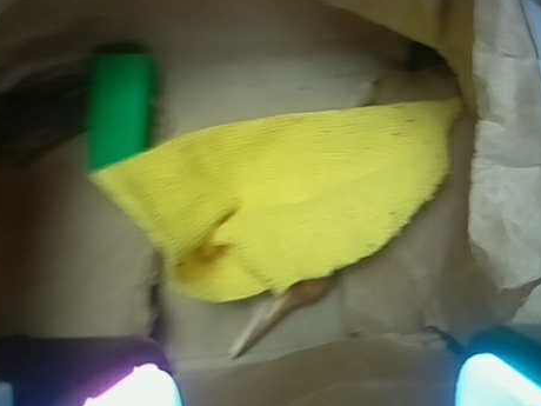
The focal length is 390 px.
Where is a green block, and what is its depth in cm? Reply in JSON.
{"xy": [120, 105], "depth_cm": 19.7}
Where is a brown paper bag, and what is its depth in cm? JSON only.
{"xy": [499, 174], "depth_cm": 12.0}
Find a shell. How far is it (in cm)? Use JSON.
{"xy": [279, 312], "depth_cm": 21.0}
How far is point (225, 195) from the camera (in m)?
0.202
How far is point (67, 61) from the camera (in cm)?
20.1
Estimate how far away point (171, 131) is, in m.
0.214
